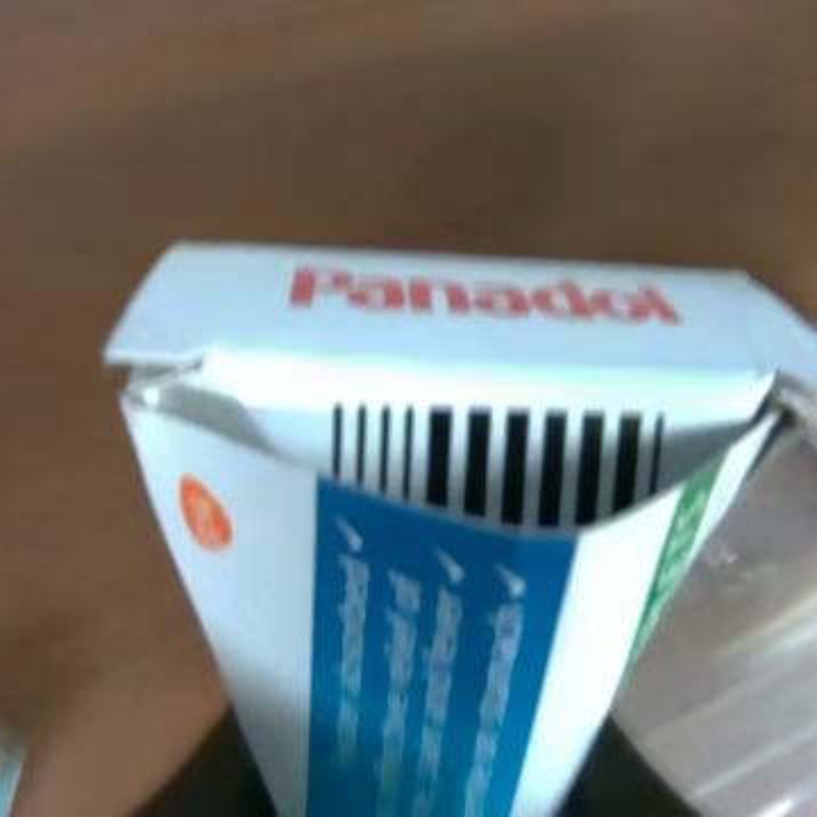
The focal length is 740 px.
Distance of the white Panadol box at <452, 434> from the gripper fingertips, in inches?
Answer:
1.8 in in a straight line.
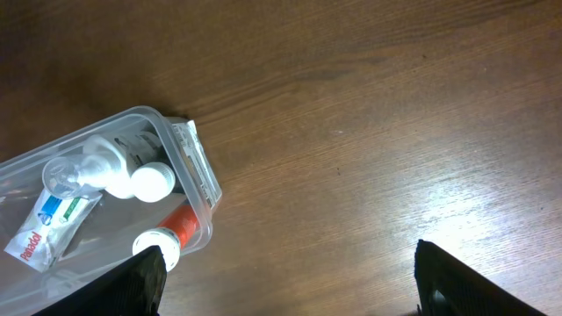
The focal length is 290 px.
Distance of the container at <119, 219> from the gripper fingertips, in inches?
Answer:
13.1 in in a straight line.
